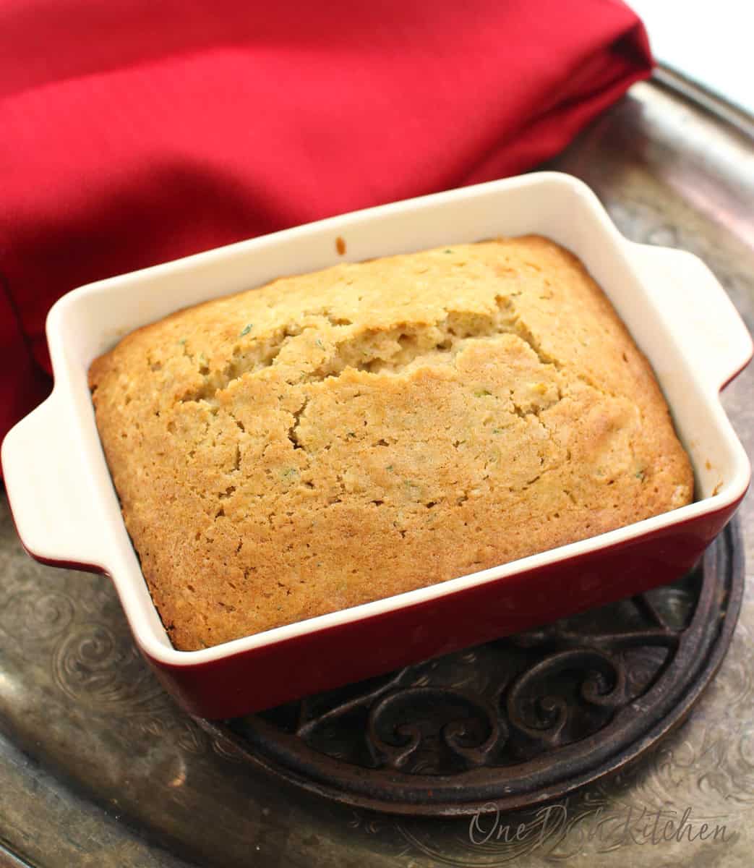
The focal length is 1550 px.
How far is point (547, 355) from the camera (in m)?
0.391
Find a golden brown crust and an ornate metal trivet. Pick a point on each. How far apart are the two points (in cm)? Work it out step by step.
Golden brown crust: at (380, 431), depth ≈ 37.8 cm
Ornate metal trivet: at (511, 707), depth ≈ 38.5 cm
Difference in the image plane ≈ 7.5 cm
Depth difference = 38.5 - 37.8 = 0.7 cm
Total distance = sqrt(difference in the image plane^2 + depth difference^2) = sqrt(7.5^2 + 0.7^2) = 7.5 cm
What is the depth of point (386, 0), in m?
0.456
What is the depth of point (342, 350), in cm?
38.9
